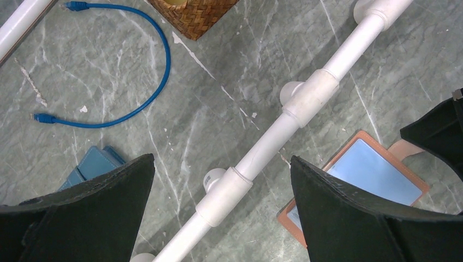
L/R offset to the white pipe at 21,21 from the tips in cm?
32.1 centimeters left
After going 20 centimeters forward, am I still short of the white pipe at 21,21?
yes
